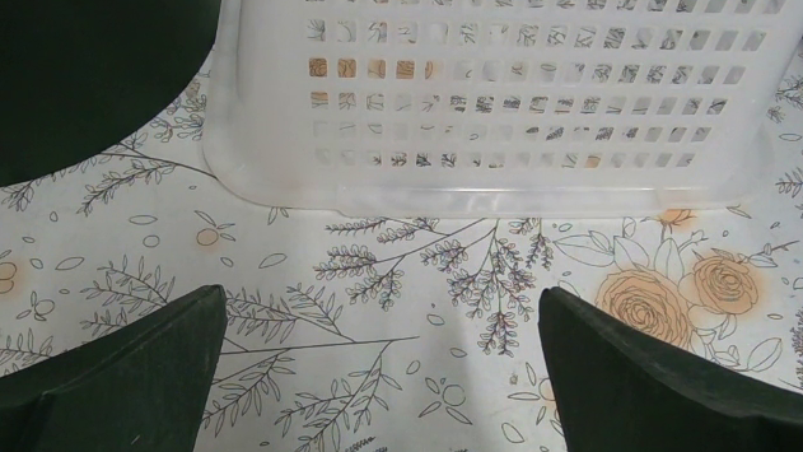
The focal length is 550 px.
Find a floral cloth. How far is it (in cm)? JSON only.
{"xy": [379, 420], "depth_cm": 19.3}
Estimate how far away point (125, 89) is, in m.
0.232
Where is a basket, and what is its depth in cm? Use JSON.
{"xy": [477, 66], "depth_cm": 19.6}
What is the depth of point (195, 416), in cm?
12.7
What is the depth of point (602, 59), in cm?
19.6
